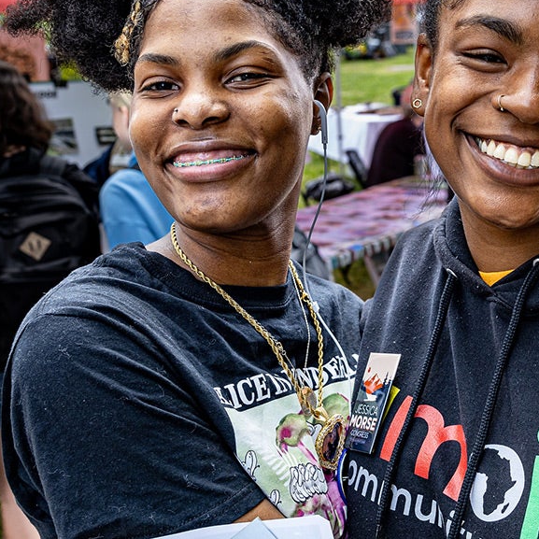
The gold chain necklace located at (304, 392) is at a depth of 115 cm.
The distance between the lens and the pendant on necklace located at (331, 441) is 116 cm.
The physical length of the pendant on necklace located at (331, 441) comes to roughly 5 cm.
